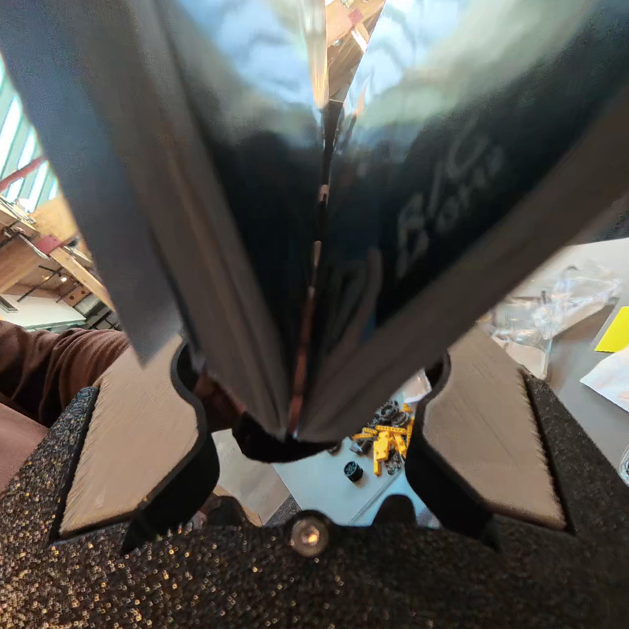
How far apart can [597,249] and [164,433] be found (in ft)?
2.71

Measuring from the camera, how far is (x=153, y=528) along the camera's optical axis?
0.06 metres

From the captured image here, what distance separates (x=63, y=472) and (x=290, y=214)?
67mm

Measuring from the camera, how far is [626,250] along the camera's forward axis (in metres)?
0.60

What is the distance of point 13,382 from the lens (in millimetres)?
341

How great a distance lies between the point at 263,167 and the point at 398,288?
0.104ft

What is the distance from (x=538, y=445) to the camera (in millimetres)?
70

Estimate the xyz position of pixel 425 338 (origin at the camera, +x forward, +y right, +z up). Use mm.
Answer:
(43, 14, -3)

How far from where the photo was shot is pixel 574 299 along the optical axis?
0.55 metres

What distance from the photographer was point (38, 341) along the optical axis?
0.37 metres

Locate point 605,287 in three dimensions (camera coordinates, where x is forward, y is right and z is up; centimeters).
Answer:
(51.9, 45.0, 4.0)

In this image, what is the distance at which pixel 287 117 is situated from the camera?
70 mm

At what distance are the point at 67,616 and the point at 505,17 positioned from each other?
9.2 cm

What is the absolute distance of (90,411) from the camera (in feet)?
0.25

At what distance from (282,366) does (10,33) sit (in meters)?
0.05

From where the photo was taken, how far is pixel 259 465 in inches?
84.03

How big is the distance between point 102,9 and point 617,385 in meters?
0.46

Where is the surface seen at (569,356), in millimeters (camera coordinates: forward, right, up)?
(508, 389, -65)
